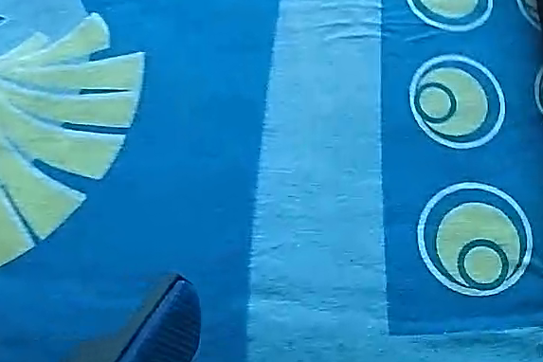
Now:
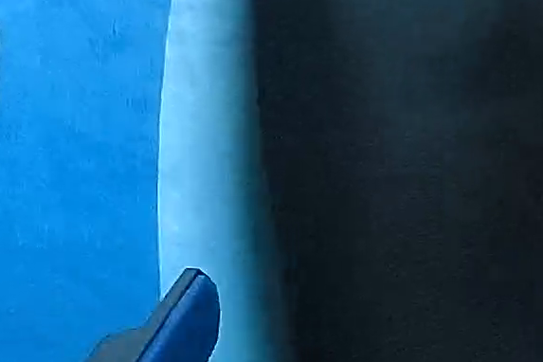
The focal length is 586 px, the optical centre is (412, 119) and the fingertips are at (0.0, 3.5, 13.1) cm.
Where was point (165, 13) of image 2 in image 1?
[275, 19]
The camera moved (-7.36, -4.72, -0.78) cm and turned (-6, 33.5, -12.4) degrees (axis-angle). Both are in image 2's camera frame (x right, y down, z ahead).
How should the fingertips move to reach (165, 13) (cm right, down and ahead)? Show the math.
Match in image 1: (275, 19)
Lens distortion: large, but it mostly cancels out here
Corrected for the turn = (275, 19) rotated by (6, -33.5, 12.4) degrees = (-168, -190)
Disparity in x = -168 - 165 = -333 px
Pixels from centre = -168 - 412 = -580 px
Depth = (focal length * move right - pixels from centre * move ahead) / disparity = (586 * (-7.36) - (-580) * (-0.78)) / (-333) = (-4312.96 - 452.4) / (-333) = -4765.36 / (-333) = 14.3 cm
Right of the camera: about -6.5 cm
Down from the camera: about -2.8 cm
From the fingertips = (right, down, depth) - fingertips = (-6.5, -2.8, 14.3) - (0.0, 3.5, 13.1) = (-6.5, -6.3, 1.2) cm
Between the fingers? no
